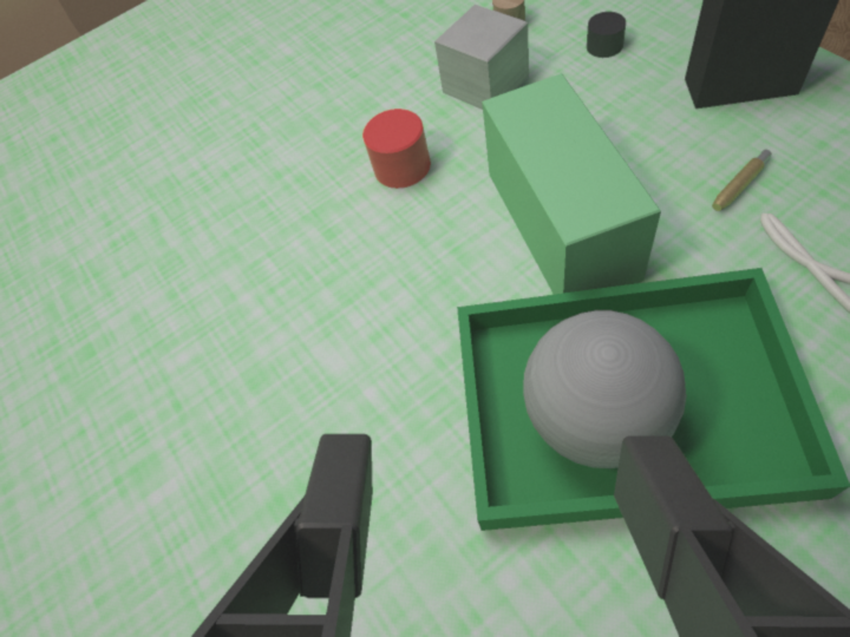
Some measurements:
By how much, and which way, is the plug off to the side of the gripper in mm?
right by 162 millimetres

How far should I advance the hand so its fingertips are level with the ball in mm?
109 millimetres

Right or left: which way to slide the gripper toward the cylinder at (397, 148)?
left

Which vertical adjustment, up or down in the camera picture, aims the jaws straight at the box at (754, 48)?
up

